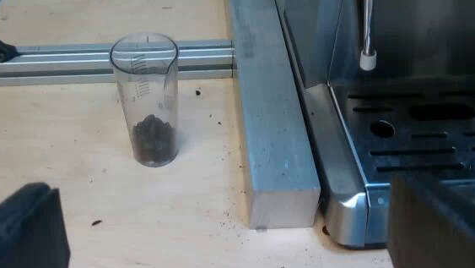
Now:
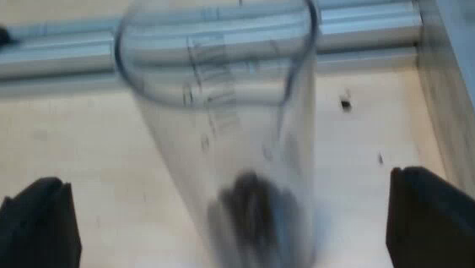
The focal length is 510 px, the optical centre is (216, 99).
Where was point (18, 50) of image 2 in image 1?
[24, 58]
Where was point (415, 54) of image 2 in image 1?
[231, 72]
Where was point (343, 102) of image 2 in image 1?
[197, 92]
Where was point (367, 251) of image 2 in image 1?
[200, 150]
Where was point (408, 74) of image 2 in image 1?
[228, 80]
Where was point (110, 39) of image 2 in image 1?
[78, 55]
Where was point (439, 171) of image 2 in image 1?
[235, 121]
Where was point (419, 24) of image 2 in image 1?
[231, 58]
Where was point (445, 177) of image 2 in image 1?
[237, 124]
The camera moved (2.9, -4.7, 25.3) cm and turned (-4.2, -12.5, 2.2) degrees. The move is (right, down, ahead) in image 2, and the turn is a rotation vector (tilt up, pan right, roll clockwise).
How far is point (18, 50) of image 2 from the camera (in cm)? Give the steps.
Same point in image 1: (24, 58)
Lens distortion: small
Corrected for the turn = (24, 58) rotated by (4.2, 12.5, -2.2) degrees = (140, 28)
Shift in x = 140 − 18 = 122 px
Pixels from centre = 140 − 216 = -76 px
Depth = (focal length × move right − pixels from centre × move ahead) / shift = (510 × 2.9 − (-76) × 25.3) / 122 = (1479 − (-1922.8)) / 122 = 3401.8 / 122 = 27.9 cm
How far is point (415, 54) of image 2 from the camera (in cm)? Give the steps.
Same point in image 1: (231, 72)
Lens distortion: small
Corrected for the turn = (231, 72) rotated by (4.2, 12.5, -2.2) degrees = (344, 30)
Shift in x = 344 − 415 = -71 px
Pixels from centre = 344 − 216 = 128 px
Depth = (focal length × move right − pixels from centre × move ahead) / shift = (510 × 2.9 − 128 × 25.3) / (-71) = (1479 − 3238.4) / (-71) = -1759.4 / (-71) = 24.8 cm
